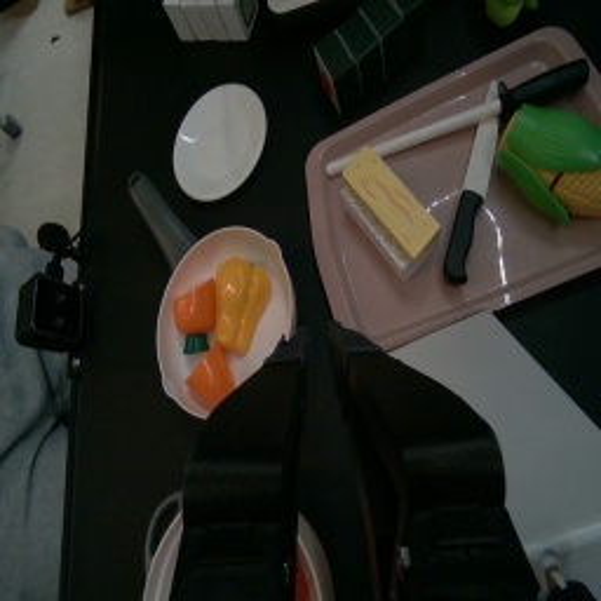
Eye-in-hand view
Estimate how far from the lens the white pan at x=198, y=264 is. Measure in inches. 12.1
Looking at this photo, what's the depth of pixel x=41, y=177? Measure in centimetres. 108.4
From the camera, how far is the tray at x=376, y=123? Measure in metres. 0.301
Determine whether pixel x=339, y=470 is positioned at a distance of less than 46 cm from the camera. yes
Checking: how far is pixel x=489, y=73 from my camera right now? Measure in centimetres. 28.7
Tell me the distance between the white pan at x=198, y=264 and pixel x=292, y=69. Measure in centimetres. 17.2
